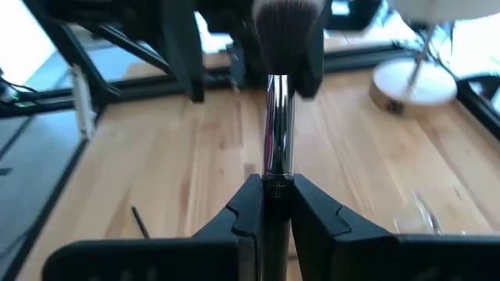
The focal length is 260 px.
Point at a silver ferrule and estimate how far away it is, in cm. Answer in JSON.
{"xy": [278, 135], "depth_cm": 9.5}
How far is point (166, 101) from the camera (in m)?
0.57
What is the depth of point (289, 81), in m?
0.09
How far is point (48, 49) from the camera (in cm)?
298.2
